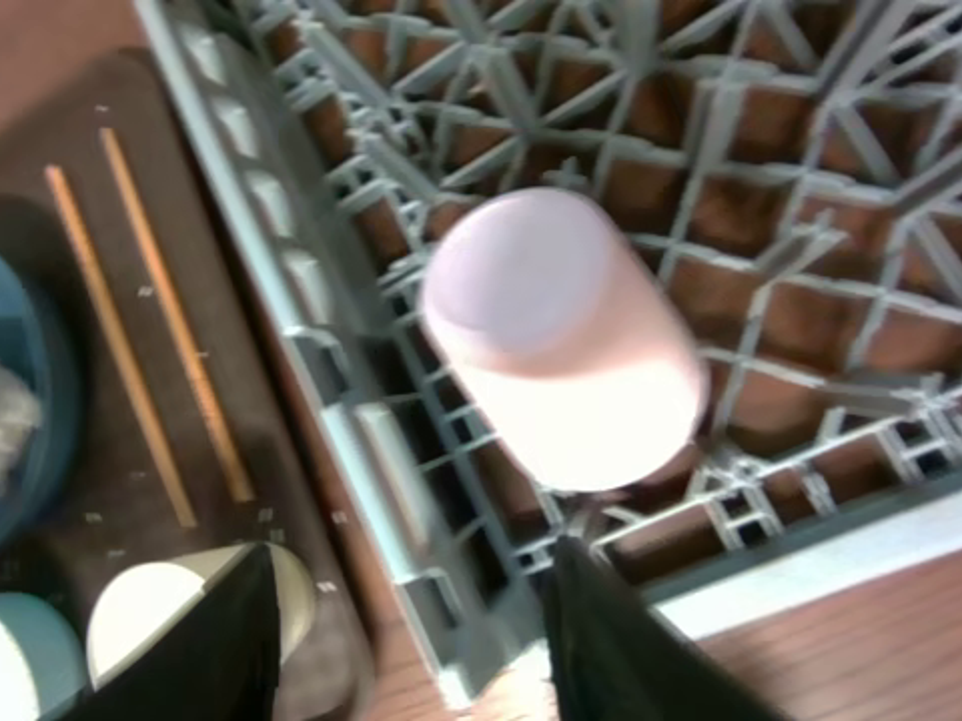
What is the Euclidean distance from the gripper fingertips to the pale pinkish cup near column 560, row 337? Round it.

10 centimetres

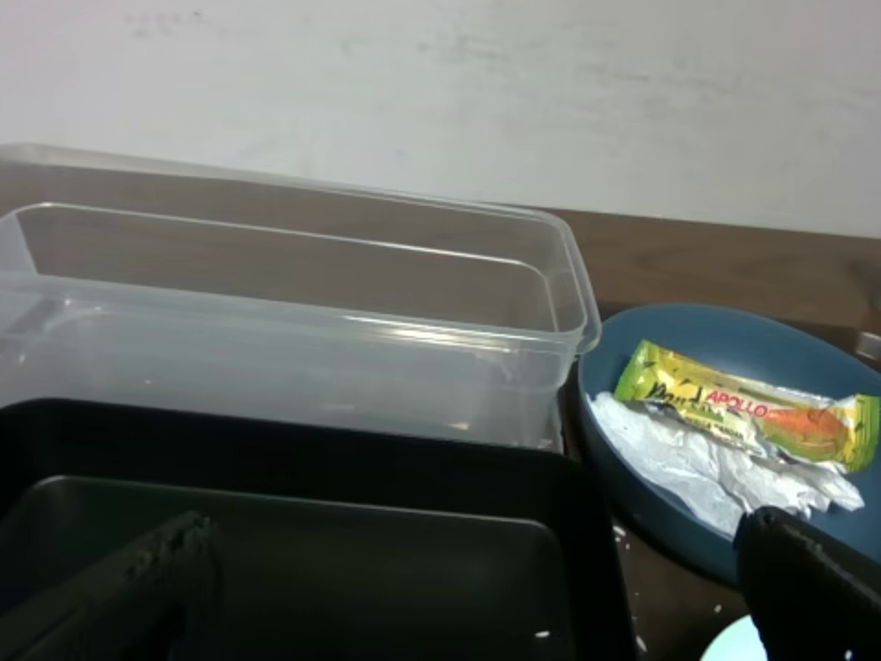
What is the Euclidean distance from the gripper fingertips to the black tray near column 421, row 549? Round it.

19 centimetres

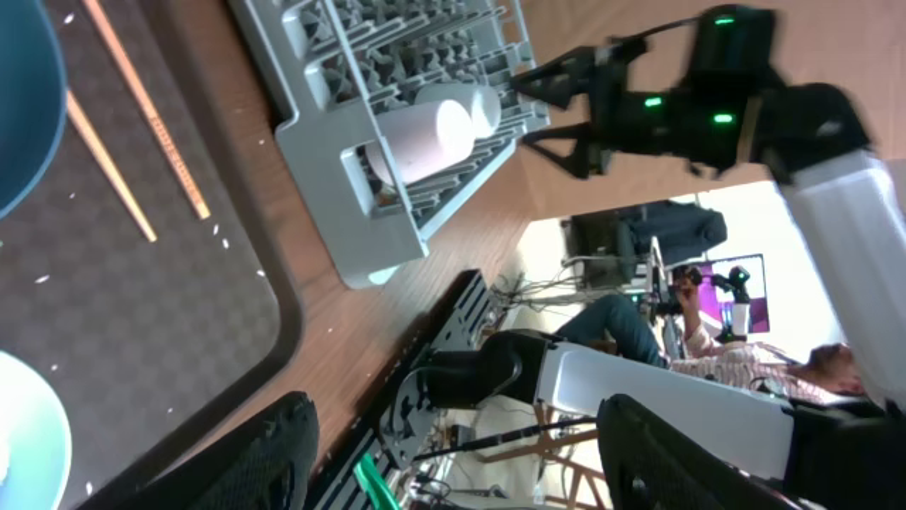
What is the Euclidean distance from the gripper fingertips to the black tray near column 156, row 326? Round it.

27 centimetres

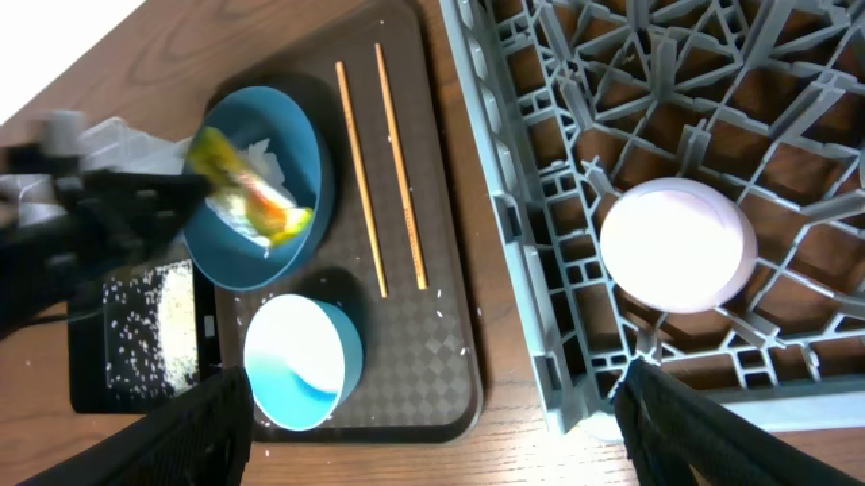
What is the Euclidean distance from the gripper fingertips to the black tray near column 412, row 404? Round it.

31 centimetres

